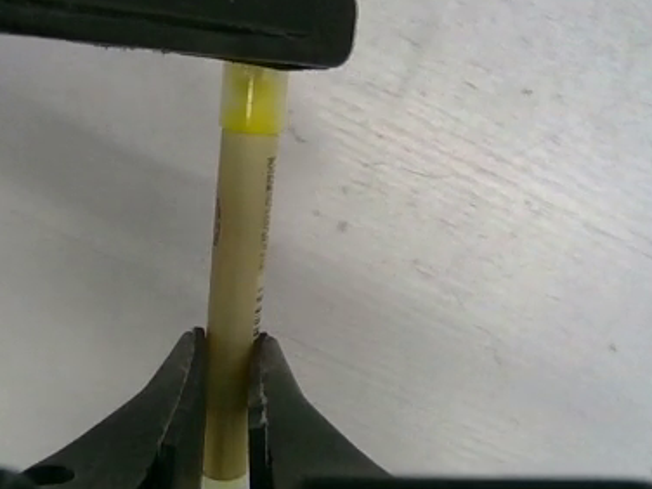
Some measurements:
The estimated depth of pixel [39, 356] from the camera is 0.229 m.
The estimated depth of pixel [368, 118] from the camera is 0.225 m.
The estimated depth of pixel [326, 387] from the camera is 0.228 m.
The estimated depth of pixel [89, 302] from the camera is 0.228 m.
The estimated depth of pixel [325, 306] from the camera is 0.227 m.
